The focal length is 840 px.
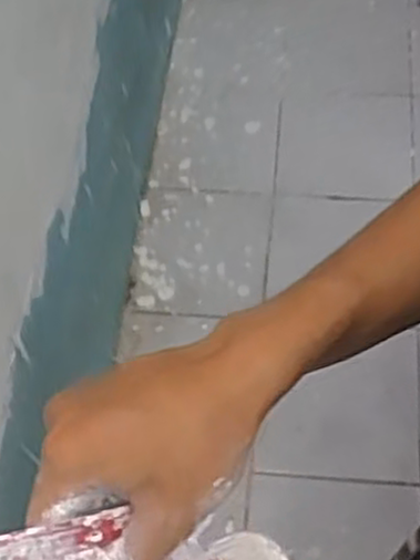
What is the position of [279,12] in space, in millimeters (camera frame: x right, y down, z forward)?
(170, -654, 2014)

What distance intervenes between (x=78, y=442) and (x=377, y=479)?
1182 millimetres

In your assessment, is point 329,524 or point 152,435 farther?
point 329,524

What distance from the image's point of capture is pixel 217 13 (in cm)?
201.6

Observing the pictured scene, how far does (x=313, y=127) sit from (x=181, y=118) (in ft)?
0.962

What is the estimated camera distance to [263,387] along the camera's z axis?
35.2 centimetres

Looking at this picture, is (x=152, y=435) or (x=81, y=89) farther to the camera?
(x=81, y=89)

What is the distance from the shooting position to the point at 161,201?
1734 mm

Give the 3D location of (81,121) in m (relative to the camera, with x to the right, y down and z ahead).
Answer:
(-0.192, -0.238, 1.253)

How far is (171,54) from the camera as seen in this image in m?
1.918

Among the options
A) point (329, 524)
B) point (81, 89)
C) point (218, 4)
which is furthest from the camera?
point (218, 4)

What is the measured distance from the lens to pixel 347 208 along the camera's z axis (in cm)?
164.9

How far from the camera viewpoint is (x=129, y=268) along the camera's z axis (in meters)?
1.659

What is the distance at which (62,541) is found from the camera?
0.366 metres

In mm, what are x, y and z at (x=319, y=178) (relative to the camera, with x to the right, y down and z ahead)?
(229, -212, 1733)

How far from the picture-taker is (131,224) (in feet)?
5.472

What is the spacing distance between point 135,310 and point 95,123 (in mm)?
371

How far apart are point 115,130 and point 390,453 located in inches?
29.03

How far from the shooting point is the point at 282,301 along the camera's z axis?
1.224ft

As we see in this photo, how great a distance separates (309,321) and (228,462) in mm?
68

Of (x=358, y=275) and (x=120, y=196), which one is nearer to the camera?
(x=358, y=275)

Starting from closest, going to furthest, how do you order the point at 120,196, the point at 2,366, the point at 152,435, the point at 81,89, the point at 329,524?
the point at 152,435 → the point at 2,366 → the point at 81,89 → the point at 329,524 → the point at 120,196

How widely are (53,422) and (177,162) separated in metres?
1.471
